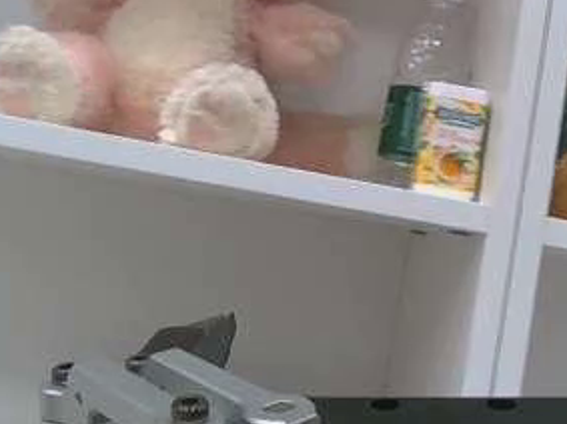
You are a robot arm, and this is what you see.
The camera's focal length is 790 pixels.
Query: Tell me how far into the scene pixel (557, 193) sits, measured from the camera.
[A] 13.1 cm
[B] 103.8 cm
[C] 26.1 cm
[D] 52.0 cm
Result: D
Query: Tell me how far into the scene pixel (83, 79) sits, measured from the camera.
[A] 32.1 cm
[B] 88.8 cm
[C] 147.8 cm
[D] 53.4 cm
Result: D
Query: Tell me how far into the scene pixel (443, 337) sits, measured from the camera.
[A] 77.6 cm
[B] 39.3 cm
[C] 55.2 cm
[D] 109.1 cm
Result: C
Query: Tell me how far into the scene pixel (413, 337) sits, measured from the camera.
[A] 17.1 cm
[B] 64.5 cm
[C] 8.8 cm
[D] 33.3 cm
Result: B
